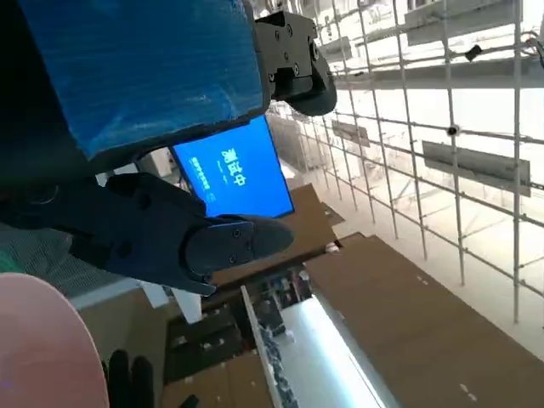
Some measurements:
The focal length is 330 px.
<question>Which is nearest the camera out of the spot at (370, 263) and the spot at (502, 316)?</question>
<answer>spot at (502, 316)</answer>
<question>From where this photo was taken, how far away is the spot at (254, 366) in meters? Just the number.</question>
<answer>2.71</answer>
<question>Quick one: the spot at (496, 348) or the spot at (404, 307), which is farther out from the camera?</question>
<answer>spot at (404, 307)</answer>
<question>Depth reading at the spot at (432, 176) in meters? Just the number.</question>
<answer>3.47</answer>
<question>depth of the spot at (282, 338)
Measure in meters. Just the number.</question>
<answer>3.18</answer>
<question>dist the spot at (502, 316) to the spot at (432, 176) in meters? Just the number.</question>
<answer>1.45</answer>
